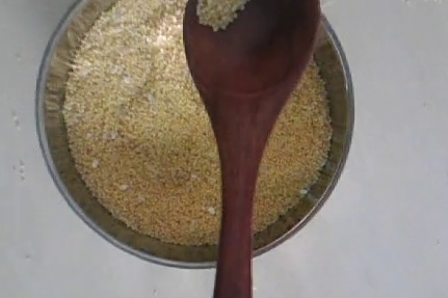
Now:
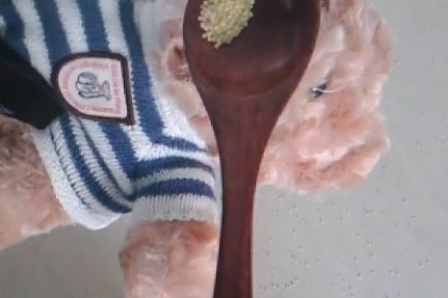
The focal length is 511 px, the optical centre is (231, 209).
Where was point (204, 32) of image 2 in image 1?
moved
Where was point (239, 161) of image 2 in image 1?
moved
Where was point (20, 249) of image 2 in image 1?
out of view
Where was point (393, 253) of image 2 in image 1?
out of view
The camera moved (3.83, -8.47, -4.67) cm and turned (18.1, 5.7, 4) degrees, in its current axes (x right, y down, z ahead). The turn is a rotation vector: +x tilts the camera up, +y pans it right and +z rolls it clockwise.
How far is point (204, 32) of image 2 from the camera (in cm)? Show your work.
In image 1: it moved, so can't triangulate
Estimated depth: about 12.4 cm
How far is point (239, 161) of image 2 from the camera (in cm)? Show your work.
In image 1: it moved, so can't triangulate
Estimated depth: about 11.6 cm
